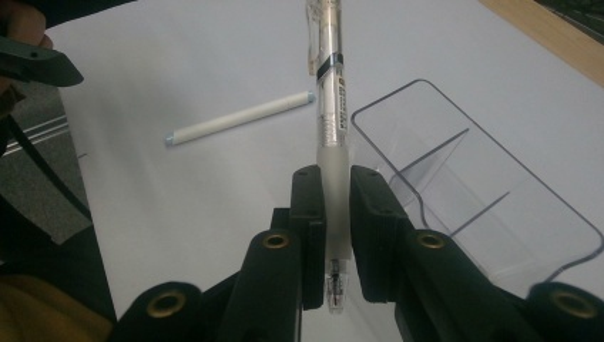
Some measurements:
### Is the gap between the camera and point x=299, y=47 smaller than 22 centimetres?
No

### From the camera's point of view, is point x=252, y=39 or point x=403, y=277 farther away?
Point x=252, y=39

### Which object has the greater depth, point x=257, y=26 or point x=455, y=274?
Point x=257, y=26

